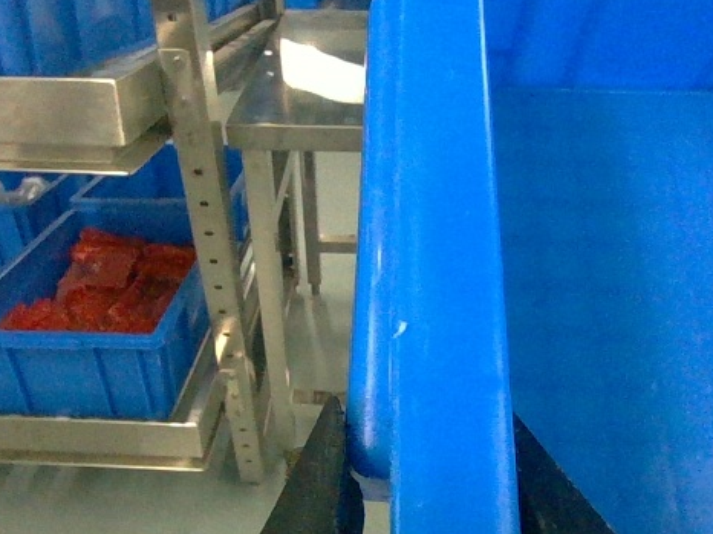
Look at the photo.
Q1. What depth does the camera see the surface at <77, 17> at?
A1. 69.6 cm

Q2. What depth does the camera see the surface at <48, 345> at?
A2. 89.5 cm

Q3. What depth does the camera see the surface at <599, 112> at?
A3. 29.2 cm

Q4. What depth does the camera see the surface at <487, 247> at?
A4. 8.4 cm

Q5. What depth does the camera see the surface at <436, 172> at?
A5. 8.9 cm

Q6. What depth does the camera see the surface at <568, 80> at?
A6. 29.0 cm

